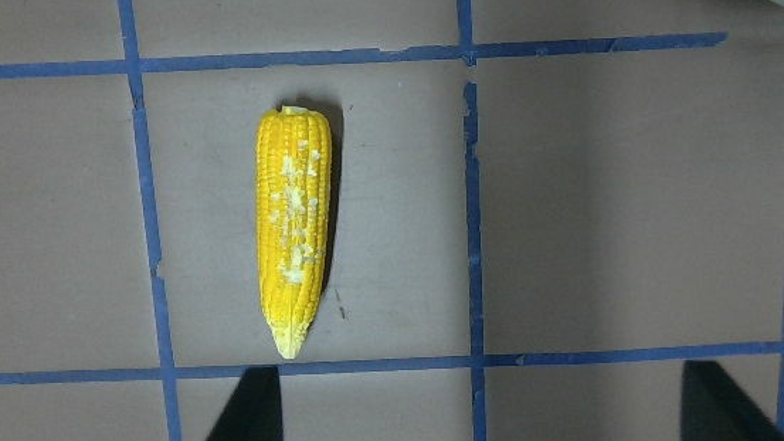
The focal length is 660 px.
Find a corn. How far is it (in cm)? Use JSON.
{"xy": [294, 135], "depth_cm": 43.7}
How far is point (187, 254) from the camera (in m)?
0.498
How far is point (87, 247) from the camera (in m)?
0.496
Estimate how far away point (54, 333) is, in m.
0.508
